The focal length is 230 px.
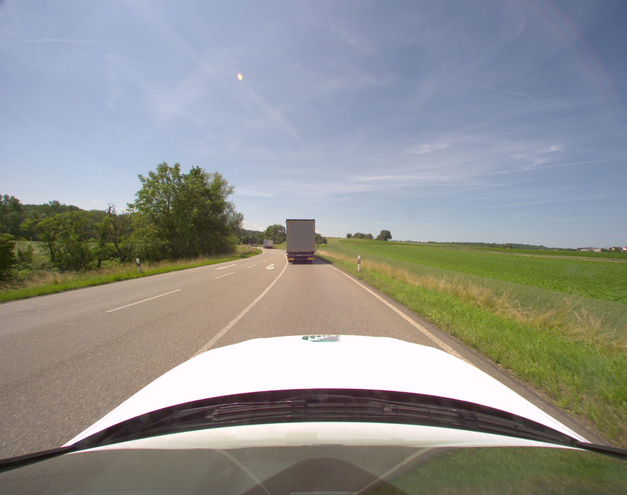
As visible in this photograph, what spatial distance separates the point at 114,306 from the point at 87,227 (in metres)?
19.9

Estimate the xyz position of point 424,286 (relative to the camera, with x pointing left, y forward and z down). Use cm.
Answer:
(-404, 888, 151)

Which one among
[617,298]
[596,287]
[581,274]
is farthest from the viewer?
[581,274]

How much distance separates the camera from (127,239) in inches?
935

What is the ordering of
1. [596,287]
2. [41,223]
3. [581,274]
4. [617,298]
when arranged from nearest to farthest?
[617,298] < [41,223] < [596,287] < [581,274]

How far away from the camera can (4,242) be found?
11707 mm

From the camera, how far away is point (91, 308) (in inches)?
246

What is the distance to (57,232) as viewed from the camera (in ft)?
57.3

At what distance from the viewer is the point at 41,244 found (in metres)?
16.0

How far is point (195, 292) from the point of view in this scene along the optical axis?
8.15 m

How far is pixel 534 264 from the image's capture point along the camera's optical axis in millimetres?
39470

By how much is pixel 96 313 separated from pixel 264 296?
13.2ft

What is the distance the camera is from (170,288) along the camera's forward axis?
890 cm

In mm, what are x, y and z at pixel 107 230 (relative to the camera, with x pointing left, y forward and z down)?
(16347, 18186, -1188)

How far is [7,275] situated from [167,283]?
400 inches

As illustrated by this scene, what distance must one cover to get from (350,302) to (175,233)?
30.6 m

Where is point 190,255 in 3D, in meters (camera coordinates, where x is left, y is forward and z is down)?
(16.85, 30.94, 1.19)

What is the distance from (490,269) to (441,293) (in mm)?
30798

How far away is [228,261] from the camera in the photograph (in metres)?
25.5

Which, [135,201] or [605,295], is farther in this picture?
[135,201]

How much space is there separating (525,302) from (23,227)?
28909mm

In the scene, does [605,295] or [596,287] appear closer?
[605,295]
